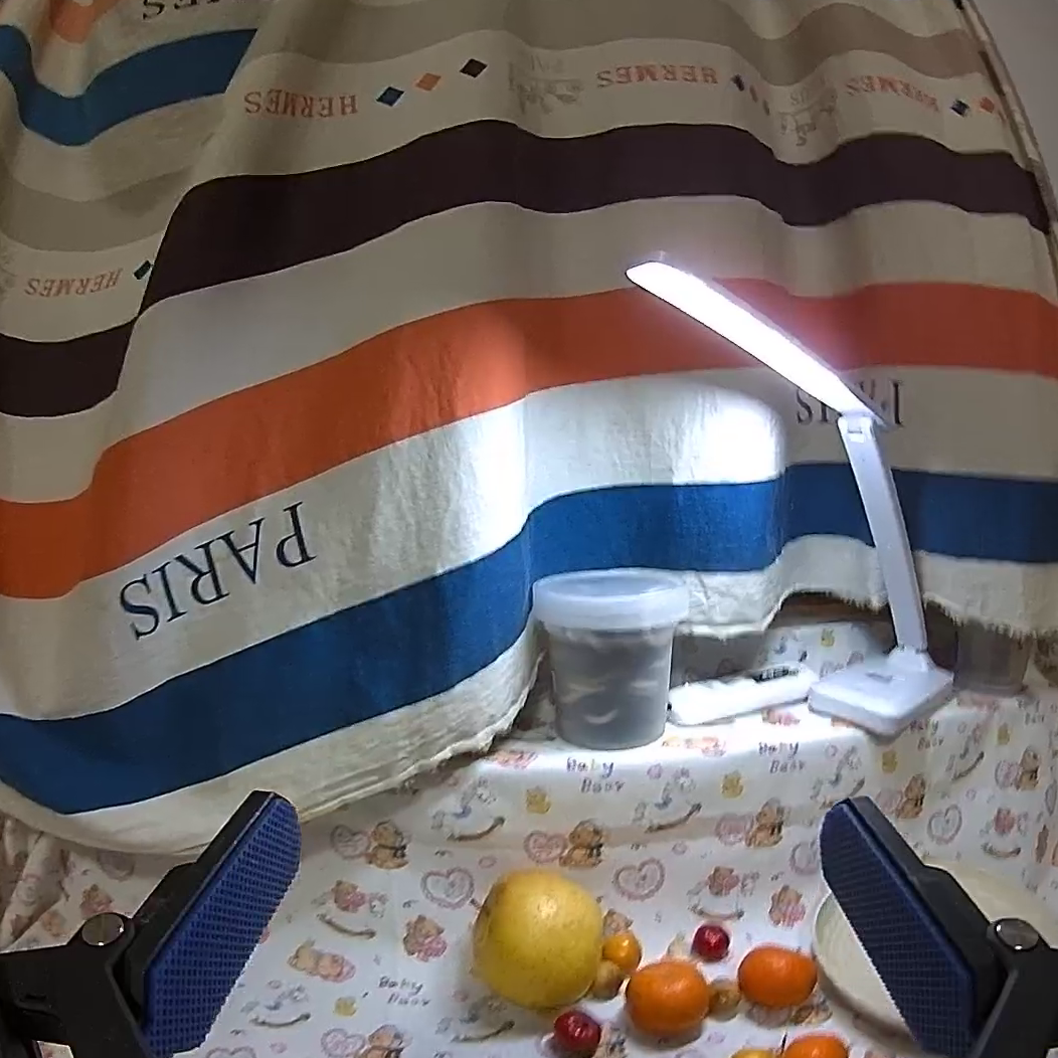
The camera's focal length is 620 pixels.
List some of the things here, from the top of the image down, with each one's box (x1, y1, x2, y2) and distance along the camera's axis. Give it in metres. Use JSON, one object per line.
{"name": "white desk lamp", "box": [627, 257, 952, 736], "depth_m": 0.412}
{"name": "plastic bucket with lid", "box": [533, 569, 689, 749], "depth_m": 0.380}
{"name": "yellow pomelo", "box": [473, 870, 602, 1009], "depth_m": 0.317}
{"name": "small yellow citrus fruit", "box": [602, 931, 643, 975], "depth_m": 0.366}
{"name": "orange tangerine", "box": [737, 945, 818, 1008], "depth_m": 0.310}
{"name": "orange tangerine", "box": [625, 959, 709, 1036], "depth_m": 0.304}

